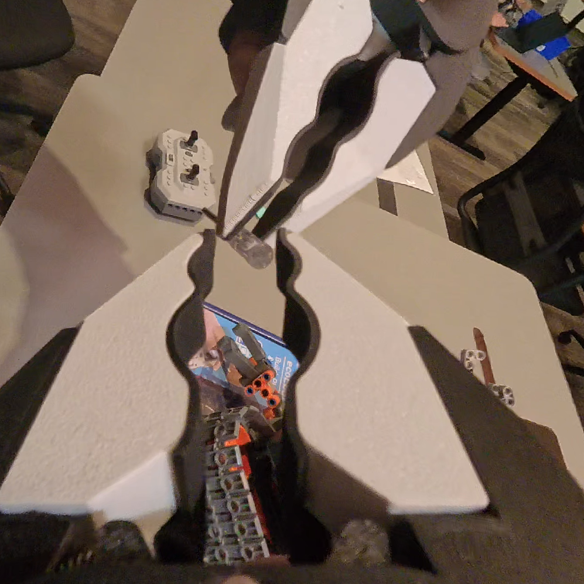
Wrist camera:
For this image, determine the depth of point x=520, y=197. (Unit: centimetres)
It's about 192.6 cm away.
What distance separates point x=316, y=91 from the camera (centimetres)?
About 16.0 cm.
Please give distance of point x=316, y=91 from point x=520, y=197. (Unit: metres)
Around 1.987 m.
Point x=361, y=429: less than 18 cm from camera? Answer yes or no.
Yes
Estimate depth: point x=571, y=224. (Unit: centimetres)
Close to 163.9 cm.
